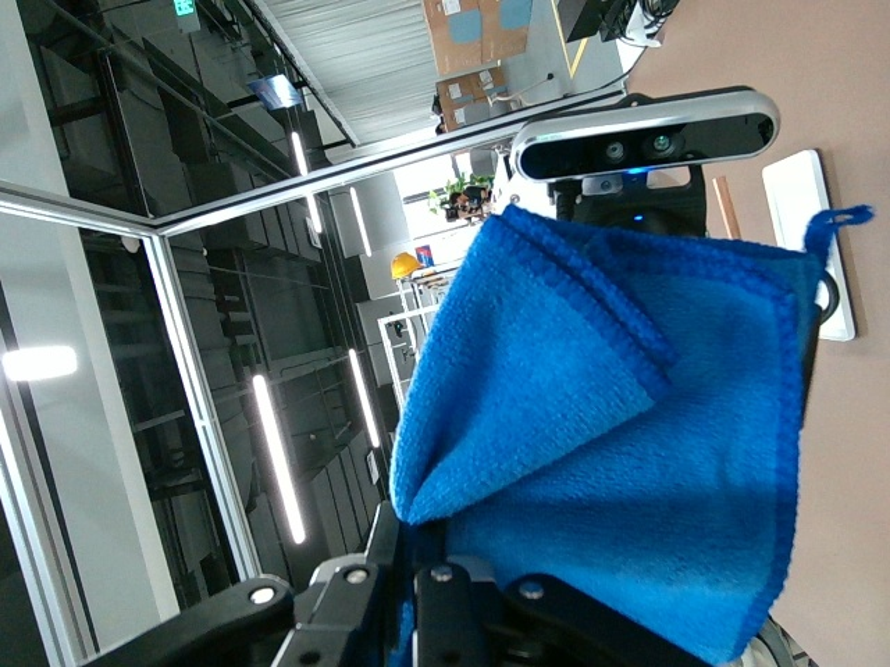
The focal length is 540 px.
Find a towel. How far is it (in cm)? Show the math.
Location: (601, 424)
Edges: (423, 349), (797, 437)
Apparent size = √((797 - 423)² + (437 - 349)²) = 384 px
True size ≈ 10.8 cm
Depth = focal length × true size / apparent size = 540 × 10.8 / 384 = 15.2 cm
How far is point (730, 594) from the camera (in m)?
0.143
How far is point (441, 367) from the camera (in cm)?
14.6
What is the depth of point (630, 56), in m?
1.088
